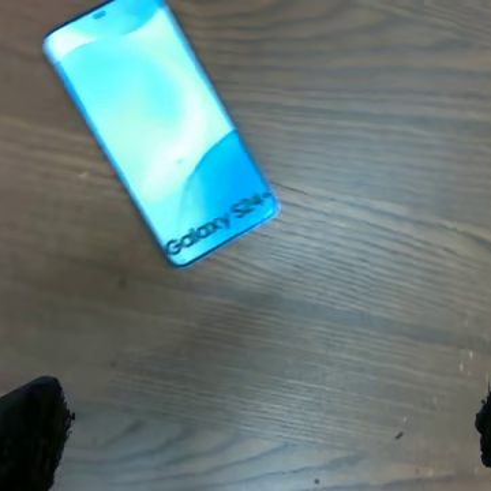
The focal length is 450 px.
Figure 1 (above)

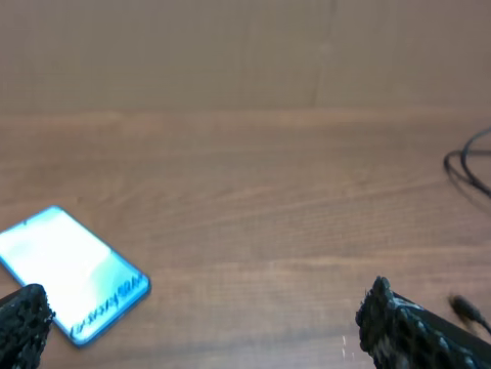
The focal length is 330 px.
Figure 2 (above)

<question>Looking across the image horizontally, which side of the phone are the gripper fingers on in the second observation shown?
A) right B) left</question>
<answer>A</answer>
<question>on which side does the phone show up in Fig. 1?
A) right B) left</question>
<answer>B</answer>
